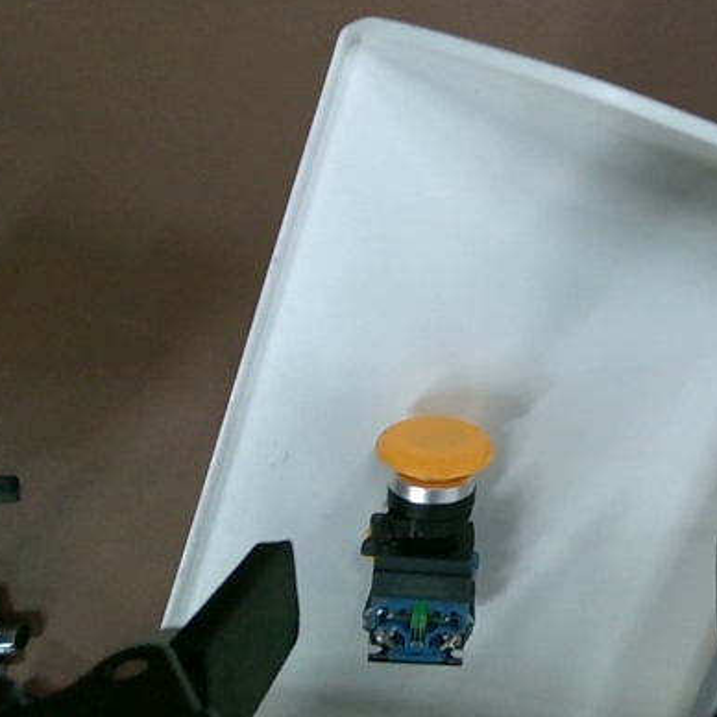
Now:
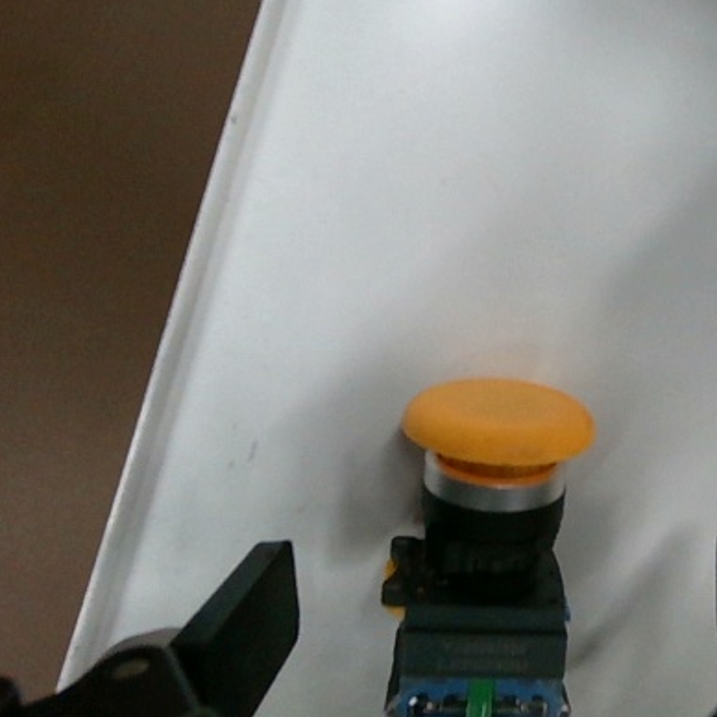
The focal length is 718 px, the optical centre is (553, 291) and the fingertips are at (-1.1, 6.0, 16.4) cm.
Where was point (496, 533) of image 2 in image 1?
[429, 515]
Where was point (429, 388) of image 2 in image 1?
[394, 424]
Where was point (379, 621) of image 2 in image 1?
[363, 564]
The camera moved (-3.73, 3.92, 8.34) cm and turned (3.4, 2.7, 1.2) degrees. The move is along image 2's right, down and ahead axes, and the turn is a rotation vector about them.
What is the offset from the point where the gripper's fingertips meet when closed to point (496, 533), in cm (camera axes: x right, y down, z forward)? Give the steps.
Same point in image 1: (429, 515)
Lens distortion: small
Without the rotation = (429, 515) rotated by (-3.4, -2.7, -1.2) degrees = (396, 568)
Disparity in x = 396 - 496 = -100 px
Pixels from centre = 396 - 553 = -157 px
Depth = (focal length * move right - pixels from centre * move ahead) / disparity = (718 * (-3.73) - (-157) * 8.34) / (-100) = (-2678.14 - (-1309.38)) / (-100) = -1368.76 / (-100) = 13.7 cm
Right of the camera = (x - centre x) * depth / focal length = (496 - 553) * 13.7 / 718 = -1.1 cm
Down from the camera = (y - centre y) * depth / focal length = (533 - 291) * 13.7 / 718 = 4.6 cm
Offset = (right, down, depth) - fingertips = (-1.1, 4.6, 13.7) - (-1.1, 6.0, 16.4) = (0.0, -1.4, -2.7) cm
Between the fingers? maybe
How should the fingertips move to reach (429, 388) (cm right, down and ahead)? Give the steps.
Same point in image 1: (394, 424)
Lens distortion: small
Without the rotation = (394, 424) rotated by (-3.4, -2.7, -1.2) degrees = (359, 474)
Disparity in y = 474 - 388 = 86 px
Pixels from centre = 474 - 291 = 183 px
Depth = (focal length * move down - pixels from centre * move ahead) / disparity = (718 * 3.92 - 183 * 8.34) / 86 = (2814.56 - 1526.22) / 86 = 1288.34 / 86 = 15.0 cm
Right of the camera = (x - centre x) * depth / focal length = (429 - 553) * 15.0 / 718 = -2.6 cm
Down from the camera = (y - centre y) * depth / focal length = (388 - 291) * 15.0 / 718 = 2.0 cm
Offset = (right, down, depth) - fingertips = (-2.6, 2.0, 15.0) - (-1.1, 6.0, 16.4) = (-1.5, -4.0, -1.4) cm
Between the fingers? no
